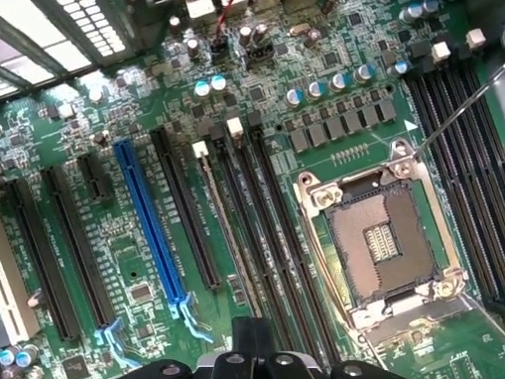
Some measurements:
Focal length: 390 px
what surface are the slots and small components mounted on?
A green circuit board
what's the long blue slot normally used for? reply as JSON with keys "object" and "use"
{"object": "long blue slot", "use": "plugging in an expansion card, such as a graphics card"}
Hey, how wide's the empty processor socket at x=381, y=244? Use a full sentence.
Edge to edge, the empty processor socket at x=381, y=244 spans 4.9 cm.
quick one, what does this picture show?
A green computer motherboard with empty expansion and memory slots and a processor socket, seen from above with part of a black gripper at the bottom edge.
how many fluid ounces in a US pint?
There are 16 US fluid ounces in a US pint.
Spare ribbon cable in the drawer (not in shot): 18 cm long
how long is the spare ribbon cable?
18 cm
